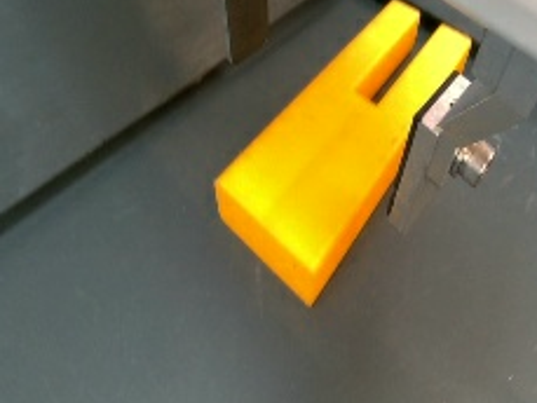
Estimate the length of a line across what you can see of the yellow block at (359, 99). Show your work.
Real size ≈ 15.0 cm
Endpoints: (257, 253), (418, 12)
Size in the image = √((418 − 257)² + (253 − 12)²) = 290 px
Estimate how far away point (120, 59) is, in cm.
18.1
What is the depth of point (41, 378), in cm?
13.1
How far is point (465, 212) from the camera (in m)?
0.17
